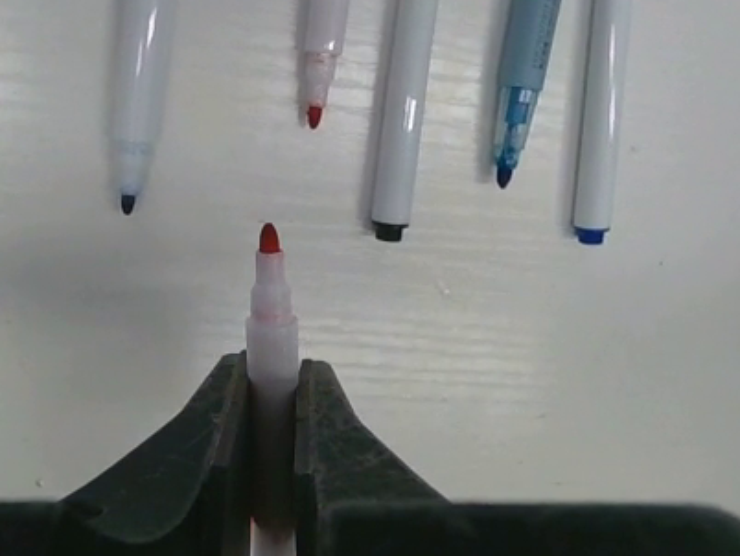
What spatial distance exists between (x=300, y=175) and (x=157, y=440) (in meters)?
0.096

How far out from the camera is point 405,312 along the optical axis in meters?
0.200

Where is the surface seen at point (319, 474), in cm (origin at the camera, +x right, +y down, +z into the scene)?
(-0.6, 2.3, 8.5)

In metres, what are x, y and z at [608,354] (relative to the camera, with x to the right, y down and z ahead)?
(0.073, 0.024, 0.229)

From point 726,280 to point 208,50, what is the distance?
175mm

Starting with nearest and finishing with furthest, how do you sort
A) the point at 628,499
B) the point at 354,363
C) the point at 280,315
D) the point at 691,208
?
the point at 280,315
the point at 354,363
the point at 691,208
the point at 628,499

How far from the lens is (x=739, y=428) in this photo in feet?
0.851

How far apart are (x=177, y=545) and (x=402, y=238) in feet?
0.435

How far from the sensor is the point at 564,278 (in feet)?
0.706

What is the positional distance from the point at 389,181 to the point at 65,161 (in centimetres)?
7.7

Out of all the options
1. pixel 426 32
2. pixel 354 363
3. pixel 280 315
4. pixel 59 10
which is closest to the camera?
pixel 280 315

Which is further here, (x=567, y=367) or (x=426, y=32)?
(x=567, y=367)

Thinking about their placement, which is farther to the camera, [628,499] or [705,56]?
[628,499]

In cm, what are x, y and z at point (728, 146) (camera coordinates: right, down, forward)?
(10.5, -3.9, 22.2)

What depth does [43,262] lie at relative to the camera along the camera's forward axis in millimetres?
163

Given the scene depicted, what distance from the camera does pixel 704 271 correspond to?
23.3 cm

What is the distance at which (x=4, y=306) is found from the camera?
0.162 m

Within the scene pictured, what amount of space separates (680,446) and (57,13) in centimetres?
23.0

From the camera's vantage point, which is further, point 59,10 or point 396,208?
point 396,208

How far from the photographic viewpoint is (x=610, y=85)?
195 mm

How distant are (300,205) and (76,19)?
6.6cm

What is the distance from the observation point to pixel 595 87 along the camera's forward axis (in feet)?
0.642

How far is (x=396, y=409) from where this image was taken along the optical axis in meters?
0.208
